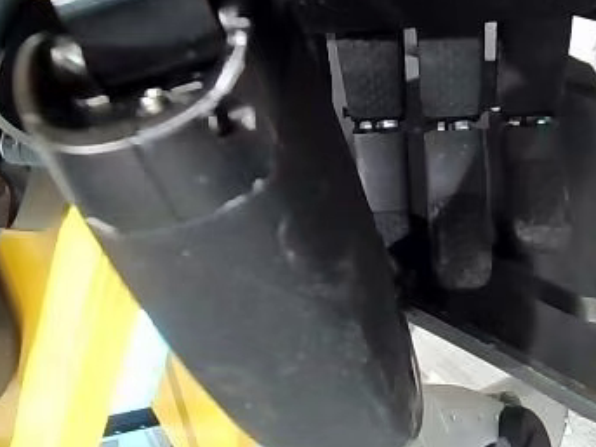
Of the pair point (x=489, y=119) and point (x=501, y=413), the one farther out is point (x=501, y=413).
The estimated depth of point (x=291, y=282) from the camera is 6.3 cm.
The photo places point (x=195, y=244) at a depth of 5.9 cm.
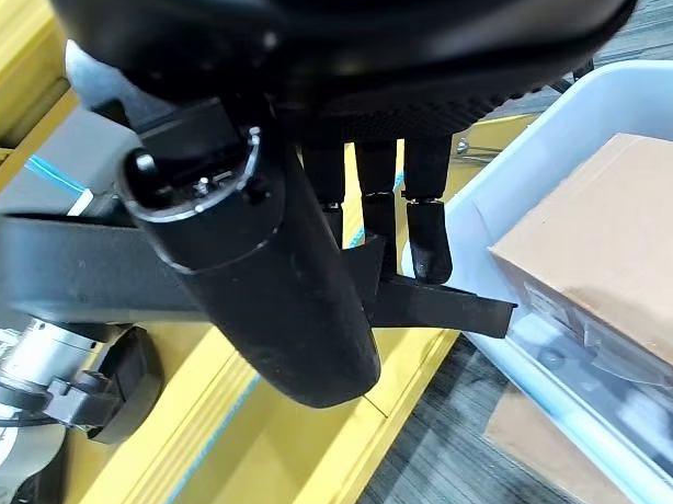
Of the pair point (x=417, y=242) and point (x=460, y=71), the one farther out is point (x=417, y=242).
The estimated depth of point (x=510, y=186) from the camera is 36.2 cm.
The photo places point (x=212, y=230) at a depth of 5.3 cm.
